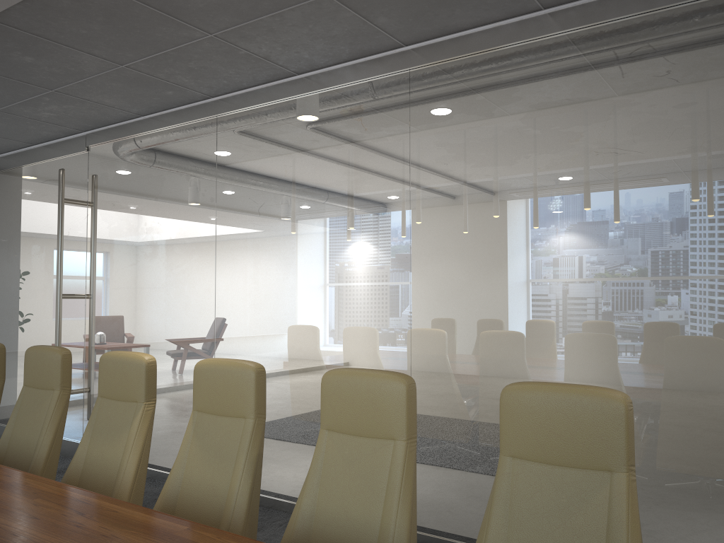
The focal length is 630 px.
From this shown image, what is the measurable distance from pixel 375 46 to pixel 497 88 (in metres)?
0.96

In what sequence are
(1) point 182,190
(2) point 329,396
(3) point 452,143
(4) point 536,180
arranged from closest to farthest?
(2) point 329,396, (4) point 536,180, (3) point 452,143, (1) point 182,190

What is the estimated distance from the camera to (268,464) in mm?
5142

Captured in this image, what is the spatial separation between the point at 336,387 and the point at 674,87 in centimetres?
258

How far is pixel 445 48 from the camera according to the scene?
4.33 metres

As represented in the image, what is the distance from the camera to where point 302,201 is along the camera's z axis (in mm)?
5040

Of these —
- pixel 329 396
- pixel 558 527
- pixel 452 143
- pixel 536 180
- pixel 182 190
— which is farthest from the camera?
pixel 182 190

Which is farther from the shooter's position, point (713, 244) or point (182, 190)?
point (182, 190)

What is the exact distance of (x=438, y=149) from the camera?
4.36 metres

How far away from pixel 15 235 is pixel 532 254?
6401 millimetres

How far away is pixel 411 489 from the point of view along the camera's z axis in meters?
2.35

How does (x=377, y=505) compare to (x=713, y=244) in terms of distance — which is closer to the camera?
(x=377, y=505)

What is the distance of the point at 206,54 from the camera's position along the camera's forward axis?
15.2 feet

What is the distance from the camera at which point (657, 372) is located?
3522mm

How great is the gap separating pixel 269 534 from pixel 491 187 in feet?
9.54

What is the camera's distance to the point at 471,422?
4.14 m

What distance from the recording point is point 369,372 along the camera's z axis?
251cm

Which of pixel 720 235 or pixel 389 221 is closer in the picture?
pixel 720 235

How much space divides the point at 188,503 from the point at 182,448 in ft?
0.85

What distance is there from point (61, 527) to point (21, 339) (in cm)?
602

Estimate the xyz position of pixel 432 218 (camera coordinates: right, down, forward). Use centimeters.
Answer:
(49, -37, 437)

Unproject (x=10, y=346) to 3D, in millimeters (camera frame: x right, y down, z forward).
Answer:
(-4225, 906, 7546)

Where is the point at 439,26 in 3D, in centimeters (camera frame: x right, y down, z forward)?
(51, -163, 416)
